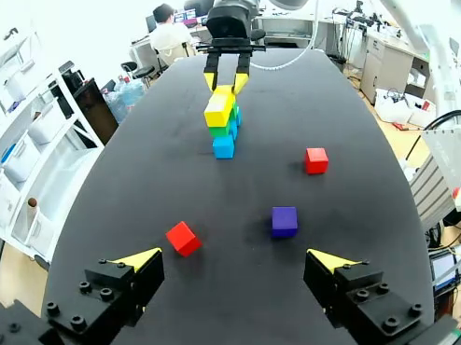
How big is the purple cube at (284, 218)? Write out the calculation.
Real size ≈ 3.8 cm
Edges: (284, 207), (284, 237)
Size in the image = 237 - 207 = 30 px
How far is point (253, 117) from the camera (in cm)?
41.5
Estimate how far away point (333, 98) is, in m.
0.434
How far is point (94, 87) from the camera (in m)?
1.352
